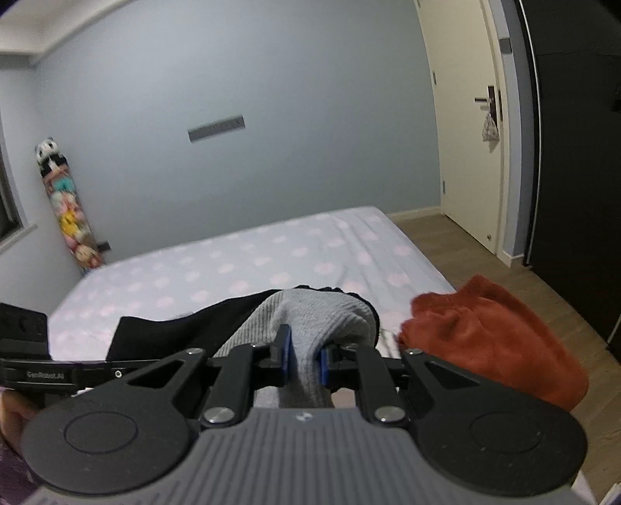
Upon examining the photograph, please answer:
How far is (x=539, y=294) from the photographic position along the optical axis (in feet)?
4.028

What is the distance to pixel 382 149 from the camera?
2142 mm

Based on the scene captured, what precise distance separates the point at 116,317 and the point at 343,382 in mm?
1182

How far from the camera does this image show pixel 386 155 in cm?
216.9

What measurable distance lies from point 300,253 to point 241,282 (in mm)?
265

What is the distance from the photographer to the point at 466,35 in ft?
3.805

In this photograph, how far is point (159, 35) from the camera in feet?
5.039

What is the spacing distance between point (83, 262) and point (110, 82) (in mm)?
1599

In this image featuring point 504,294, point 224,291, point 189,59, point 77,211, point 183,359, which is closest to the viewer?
point 183,359

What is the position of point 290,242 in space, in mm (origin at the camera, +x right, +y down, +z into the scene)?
(-68, -73, 1270)

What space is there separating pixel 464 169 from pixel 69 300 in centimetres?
263.5

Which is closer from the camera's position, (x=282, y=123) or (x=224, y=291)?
(x=224, y=291)

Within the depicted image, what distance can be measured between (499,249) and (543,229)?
420 millimetres

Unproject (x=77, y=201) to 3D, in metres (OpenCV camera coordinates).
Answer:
(-2.092, -0.528, 2.015)

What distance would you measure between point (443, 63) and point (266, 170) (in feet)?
5.148

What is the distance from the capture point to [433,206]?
7.858 feet

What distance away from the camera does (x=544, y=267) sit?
4.018 feet

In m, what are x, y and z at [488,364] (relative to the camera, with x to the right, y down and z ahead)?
(0.245, 0.143, 0.316)

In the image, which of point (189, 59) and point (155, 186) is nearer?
point (189, 59)

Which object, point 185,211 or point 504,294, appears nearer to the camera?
point 504,294

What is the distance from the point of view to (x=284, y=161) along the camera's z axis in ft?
6.950

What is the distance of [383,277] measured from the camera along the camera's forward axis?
916 mm

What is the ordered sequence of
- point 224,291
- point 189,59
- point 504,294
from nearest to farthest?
1. point 504,294
2. point 224,291
3. point 189,59
